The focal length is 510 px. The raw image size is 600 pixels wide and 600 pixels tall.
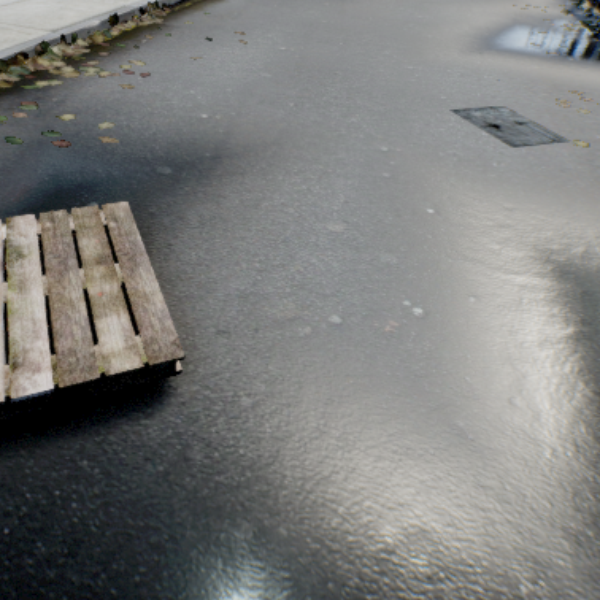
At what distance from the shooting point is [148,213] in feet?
10.8

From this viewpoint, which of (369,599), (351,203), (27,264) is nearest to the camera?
(369,599)

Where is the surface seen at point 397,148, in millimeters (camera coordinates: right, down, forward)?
(865, -1378, 4547)

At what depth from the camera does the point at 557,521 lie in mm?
2167

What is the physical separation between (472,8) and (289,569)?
1116 centimetres

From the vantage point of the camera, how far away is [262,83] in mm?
5454

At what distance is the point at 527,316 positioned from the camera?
3044 mm

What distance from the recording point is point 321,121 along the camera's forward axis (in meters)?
4.82

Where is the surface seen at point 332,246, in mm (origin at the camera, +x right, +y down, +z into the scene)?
(199, -356, 3298)

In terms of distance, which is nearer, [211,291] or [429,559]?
[429,559]

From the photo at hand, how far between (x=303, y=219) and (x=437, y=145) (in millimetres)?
1938

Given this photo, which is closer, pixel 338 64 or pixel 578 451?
pixel 578 451

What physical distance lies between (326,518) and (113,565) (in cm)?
77

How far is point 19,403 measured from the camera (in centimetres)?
206

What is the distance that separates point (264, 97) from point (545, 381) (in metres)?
3.84

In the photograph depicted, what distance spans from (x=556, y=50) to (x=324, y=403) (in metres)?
8.09

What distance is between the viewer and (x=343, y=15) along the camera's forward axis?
8492 mm

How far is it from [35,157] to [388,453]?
3277 mm

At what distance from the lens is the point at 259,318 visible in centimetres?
273

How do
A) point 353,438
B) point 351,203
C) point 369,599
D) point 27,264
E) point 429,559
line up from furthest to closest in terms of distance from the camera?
1. point 351,203
2. point 27,264
3. point 353,438
4. point 429,559
5. point 369,599

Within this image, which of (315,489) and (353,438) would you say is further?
(353,438)

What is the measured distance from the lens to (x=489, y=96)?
593cm

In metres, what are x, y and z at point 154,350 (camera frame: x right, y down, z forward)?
(-0.65, 0.22, 2.25)
